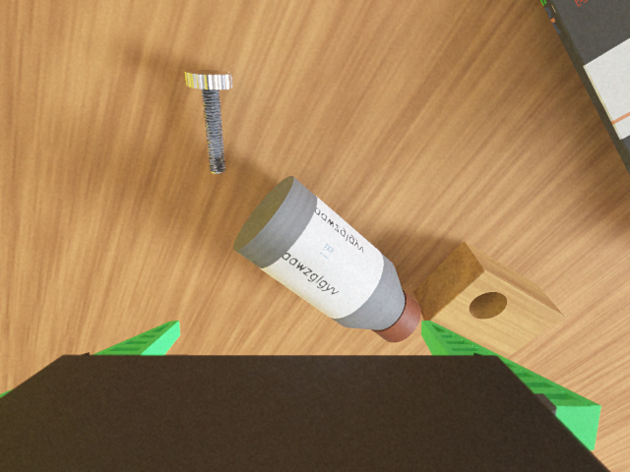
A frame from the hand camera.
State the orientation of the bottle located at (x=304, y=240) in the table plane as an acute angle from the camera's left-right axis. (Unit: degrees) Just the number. 44
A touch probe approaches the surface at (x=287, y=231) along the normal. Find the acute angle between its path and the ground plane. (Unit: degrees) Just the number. 63
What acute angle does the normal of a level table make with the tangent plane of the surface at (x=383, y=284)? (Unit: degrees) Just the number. 40
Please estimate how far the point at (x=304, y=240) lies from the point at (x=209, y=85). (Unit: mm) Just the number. 75
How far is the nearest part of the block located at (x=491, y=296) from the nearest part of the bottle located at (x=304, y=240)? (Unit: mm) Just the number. 7
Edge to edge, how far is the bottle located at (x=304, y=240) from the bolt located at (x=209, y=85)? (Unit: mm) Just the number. 25
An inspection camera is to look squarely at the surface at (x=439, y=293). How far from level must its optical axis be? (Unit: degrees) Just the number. 0
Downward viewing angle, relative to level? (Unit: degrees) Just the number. 58
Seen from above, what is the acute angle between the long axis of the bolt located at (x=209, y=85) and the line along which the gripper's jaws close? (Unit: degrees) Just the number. 85
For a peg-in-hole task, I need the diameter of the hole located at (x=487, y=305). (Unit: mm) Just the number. 21
